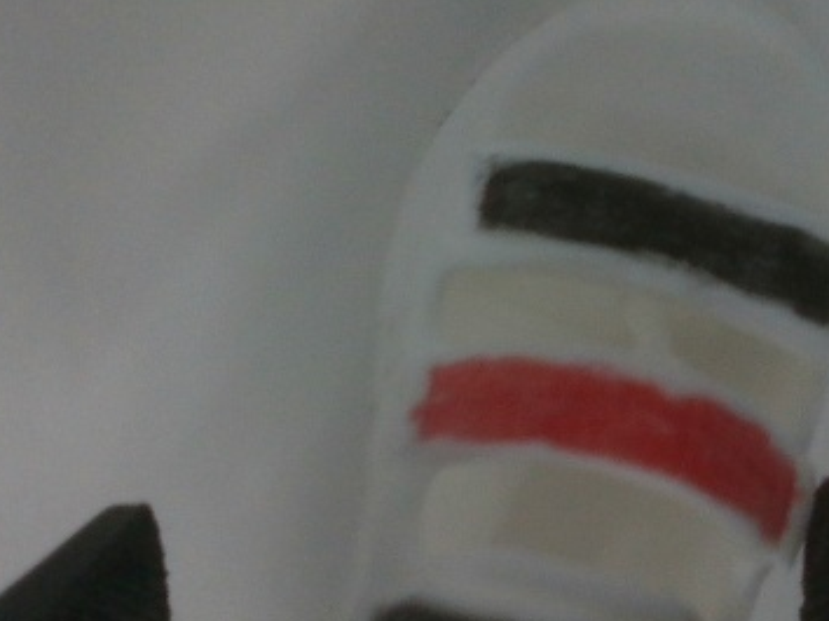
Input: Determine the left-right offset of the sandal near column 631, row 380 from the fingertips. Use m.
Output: 0.011 meters right or so.
